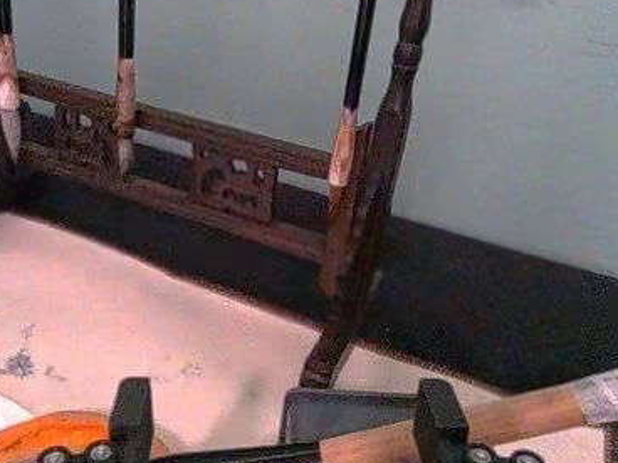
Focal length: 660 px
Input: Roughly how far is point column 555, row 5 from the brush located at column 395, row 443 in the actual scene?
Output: 0.300 metres
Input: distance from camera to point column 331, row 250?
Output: 0.321 metres
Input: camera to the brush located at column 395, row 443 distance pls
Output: 0.216 metres
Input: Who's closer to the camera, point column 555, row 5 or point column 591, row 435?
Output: point column 591, row 435
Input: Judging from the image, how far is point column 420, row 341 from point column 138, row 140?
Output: 0.311 metres
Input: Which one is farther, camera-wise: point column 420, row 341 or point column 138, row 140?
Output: point column 138, row 140
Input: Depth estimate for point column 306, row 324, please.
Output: 0.372 metres
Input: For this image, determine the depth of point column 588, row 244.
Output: 0.463 metres
